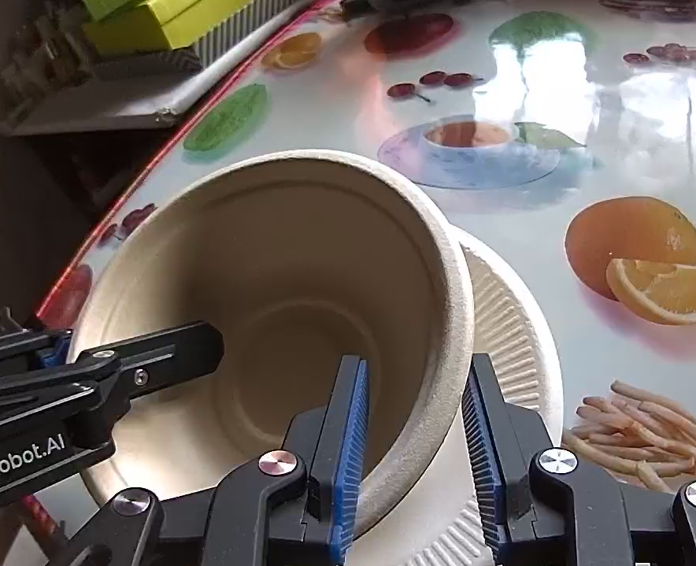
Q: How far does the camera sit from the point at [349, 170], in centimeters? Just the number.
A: 14.5
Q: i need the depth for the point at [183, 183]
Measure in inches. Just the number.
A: 13.9
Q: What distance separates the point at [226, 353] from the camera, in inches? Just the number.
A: 7.1
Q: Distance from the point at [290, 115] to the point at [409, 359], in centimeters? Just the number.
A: 27.3
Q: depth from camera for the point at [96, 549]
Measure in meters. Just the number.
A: 0.060
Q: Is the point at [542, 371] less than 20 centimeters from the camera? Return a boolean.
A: True
